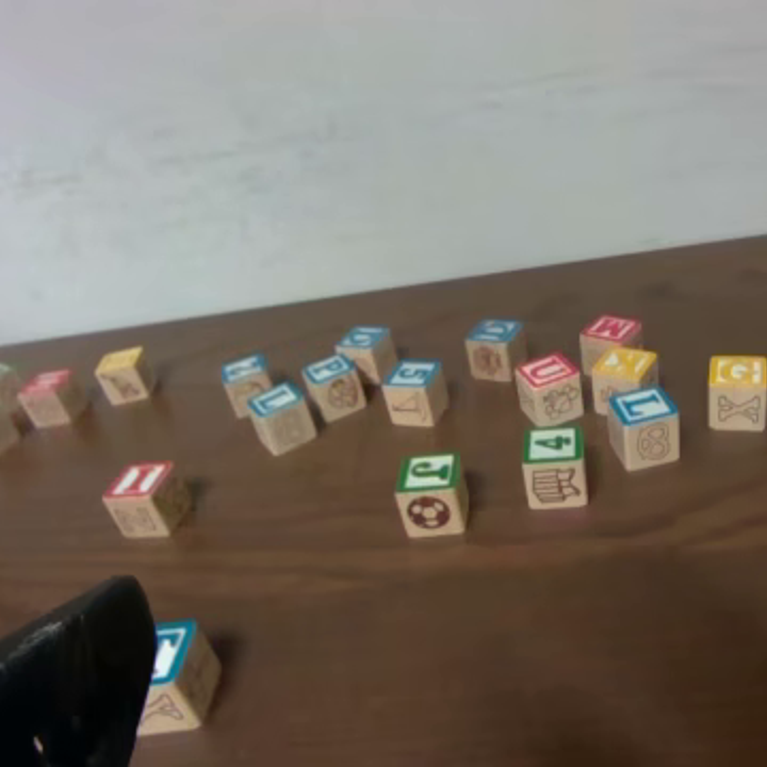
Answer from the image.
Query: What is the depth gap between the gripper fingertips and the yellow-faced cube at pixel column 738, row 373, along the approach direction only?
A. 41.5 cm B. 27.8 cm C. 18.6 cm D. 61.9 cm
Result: B
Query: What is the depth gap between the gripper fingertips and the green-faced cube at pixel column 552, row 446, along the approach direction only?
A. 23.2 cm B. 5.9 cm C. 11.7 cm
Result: A
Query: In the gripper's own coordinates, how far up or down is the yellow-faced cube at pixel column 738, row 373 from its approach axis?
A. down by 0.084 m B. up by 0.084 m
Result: A
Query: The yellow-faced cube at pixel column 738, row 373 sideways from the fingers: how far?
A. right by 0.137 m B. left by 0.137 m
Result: A
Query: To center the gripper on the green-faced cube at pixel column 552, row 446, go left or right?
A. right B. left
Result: A
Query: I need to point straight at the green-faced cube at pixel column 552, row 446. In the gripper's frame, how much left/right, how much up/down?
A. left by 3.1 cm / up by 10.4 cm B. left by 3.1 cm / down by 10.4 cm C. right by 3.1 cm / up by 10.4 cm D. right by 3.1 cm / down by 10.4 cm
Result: D
